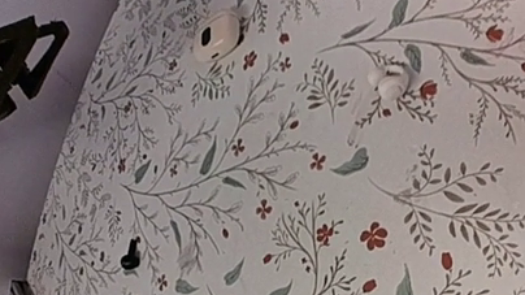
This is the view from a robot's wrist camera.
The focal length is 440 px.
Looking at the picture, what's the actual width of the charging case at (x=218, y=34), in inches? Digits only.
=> 2.0
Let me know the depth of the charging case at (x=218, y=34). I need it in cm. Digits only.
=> 38.0
